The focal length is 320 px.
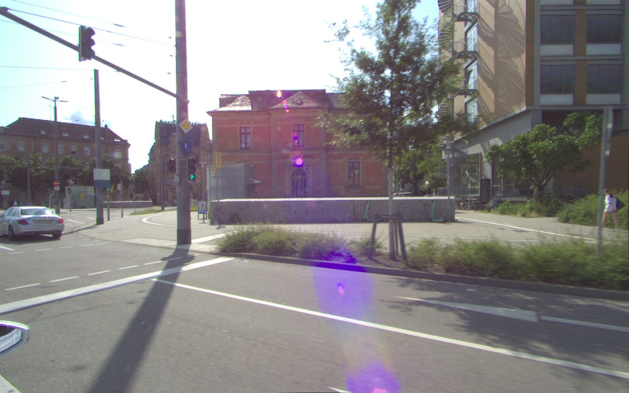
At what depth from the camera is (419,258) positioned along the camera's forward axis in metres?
7.51

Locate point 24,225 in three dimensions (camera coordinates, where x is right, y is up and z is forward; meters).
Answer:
(-12.31, -0.94, 13.62)

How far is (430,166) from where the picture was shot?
66.3 meters

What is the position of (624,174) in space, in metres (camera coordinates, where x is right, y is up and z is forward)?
(20.05, 1.75, 20.84)

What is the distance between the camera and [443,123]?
8.37 meters

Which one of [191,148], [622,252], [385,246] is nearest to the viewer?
[622,252]

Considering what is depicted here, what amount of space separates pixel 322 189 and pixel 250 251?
85.7ft

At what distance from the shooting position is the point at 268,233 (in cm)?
1015

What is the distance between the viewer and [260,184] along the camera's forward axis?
120ft

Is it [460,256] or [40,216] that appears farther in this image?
[40,216]

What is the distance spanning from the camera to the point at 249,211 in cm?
1954

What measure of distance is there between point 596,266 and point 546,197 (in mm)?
21233

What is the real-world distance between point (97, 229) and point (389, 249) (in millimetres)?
16955

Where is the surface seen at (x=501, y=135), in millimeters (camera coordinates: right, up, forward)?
(16292, 5611, 28065)

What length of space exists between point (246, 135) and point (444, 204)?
25.6 m

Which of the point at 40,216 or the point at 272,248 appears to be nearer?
the point at 272,248

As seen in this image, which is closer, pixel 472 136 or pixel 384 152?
pixel 472 136

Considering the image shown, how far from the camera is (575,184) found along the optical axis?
76.2 feet

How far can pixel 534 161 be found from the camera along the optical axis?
2230cm

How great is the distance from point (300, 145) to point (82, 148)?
2582 inches

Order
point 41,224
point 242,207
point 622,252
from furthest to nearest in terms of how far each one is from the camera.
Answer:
point 242,207, point 41,224, point 622,252

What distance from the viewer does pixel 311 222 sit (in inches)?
735

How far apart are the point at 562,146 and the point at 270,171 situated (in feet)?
86.5
